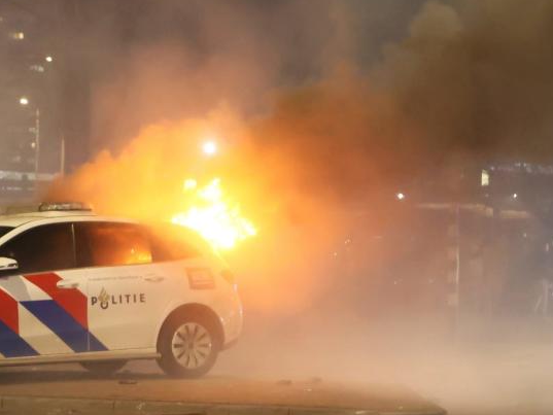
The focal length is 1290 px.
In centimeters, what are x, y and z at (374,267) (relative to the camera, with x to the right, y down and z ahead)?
(200, 122, 2656)

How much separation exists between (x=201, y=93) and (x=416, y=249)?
248 inches

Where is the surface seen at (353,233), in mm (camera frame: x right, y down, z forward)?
(1448, 484, 24392)

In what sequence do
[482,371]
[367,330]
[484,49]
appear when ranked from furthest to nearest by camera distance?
[367,330]
[484,49]
[482,371]

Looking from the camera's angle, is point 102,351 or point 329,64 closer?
point 102,351

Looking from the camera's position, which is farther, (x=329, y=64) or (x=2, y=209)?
(x=329, y=64)

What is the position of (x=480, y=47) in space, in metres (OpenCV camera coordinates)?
(2.90, -2.28, 18.59)

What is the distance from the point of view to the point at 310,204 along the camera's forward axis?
2098 cm

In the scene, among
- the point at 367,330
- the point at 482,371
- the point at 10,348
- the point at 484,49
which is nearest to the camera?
the point at 10,348

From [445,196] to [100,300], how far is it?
1123 cm

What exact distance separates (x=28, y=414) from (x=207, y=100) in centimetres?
1245

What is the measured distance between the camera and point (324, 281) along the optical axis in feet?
84.1

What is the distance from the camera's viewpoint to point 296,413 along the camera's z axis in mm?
10292

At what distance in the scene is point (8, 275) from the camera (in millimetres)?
11904

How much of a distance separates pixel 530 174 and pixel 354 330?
10739mm

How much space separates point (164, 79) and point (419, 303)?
26.1 ft

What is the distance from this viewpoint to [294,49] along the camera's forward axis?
21.5m

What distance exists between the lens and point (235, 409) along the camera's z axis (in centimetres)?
1042

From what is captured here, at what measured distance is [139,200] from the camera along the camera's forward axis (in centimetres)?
1942

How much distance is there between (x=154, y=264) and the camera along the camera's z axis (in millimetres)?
12728

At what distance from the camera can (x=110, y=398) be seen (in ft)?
35.1

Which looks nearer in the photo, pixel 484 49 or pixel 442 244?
pixel 484 49

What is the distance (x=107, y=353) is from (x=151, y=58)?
36.1ft
